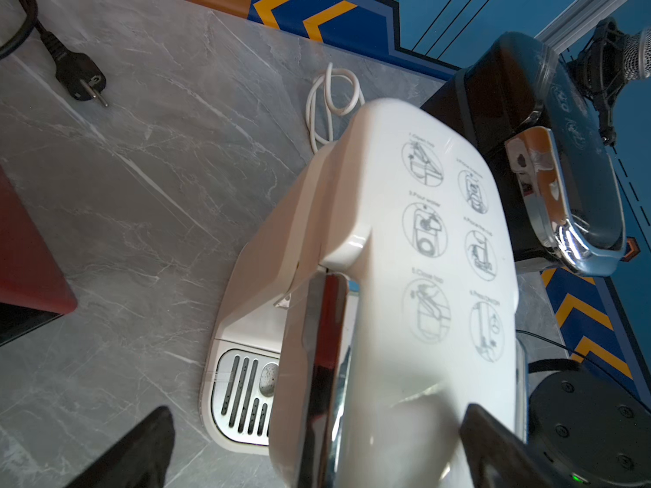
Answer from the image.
the white machine near (364, 331) lateral displacement from the jaws (cm; positive means right) ... +1.5
Up/down (gripper camera) from the tool axis to the white machine near (364, 331) ... up
fingertip plane to the white machine near (364, 331) (cm) ... 1.4
